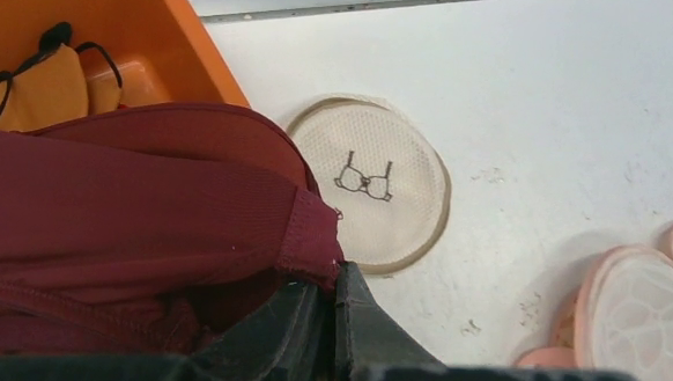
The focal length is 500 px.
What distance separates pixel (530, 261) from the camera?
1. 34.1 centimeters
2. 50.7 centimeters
2
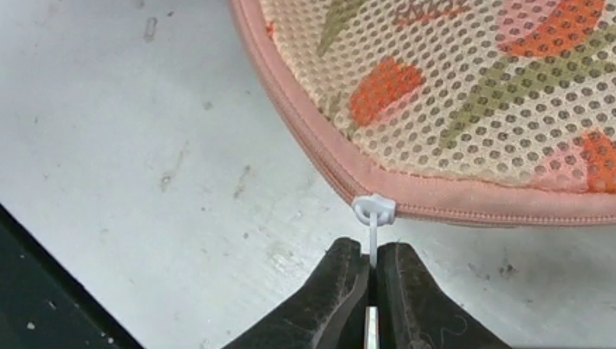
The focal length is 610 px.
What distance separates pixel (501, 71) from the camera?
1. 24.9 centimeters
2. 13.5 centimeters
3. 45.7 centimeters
2
